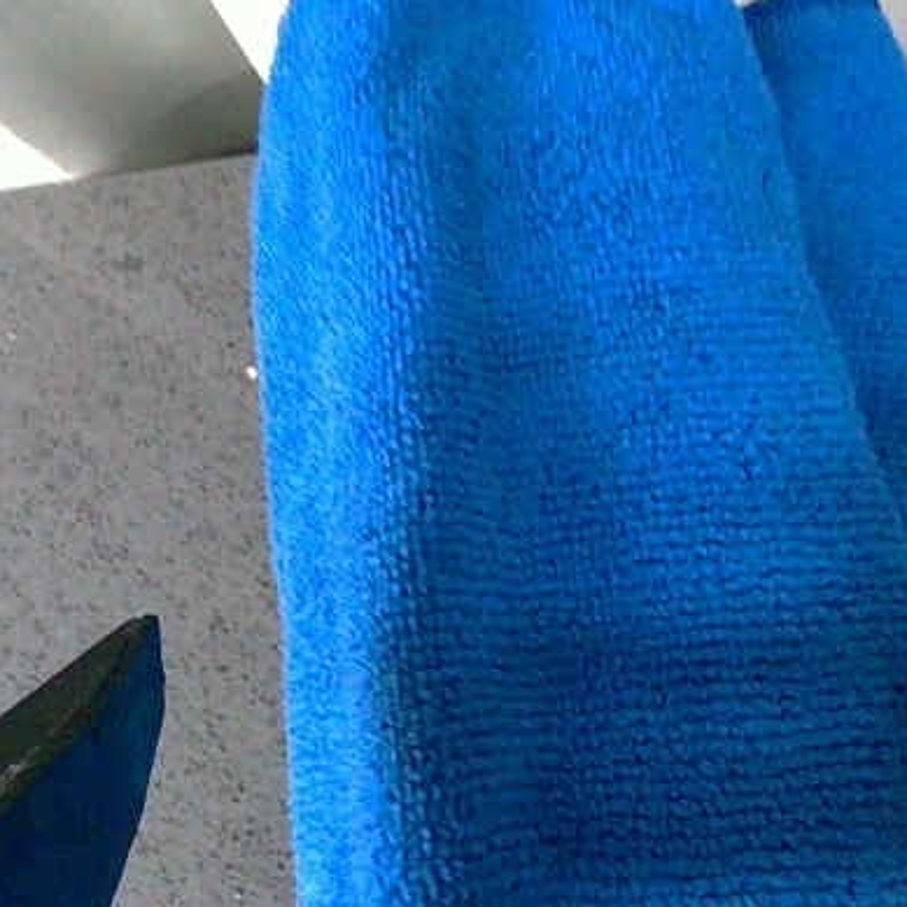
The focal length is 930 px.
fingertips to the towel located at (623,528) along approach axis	15 millimetres
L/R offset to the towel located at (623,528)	13 millimetres right
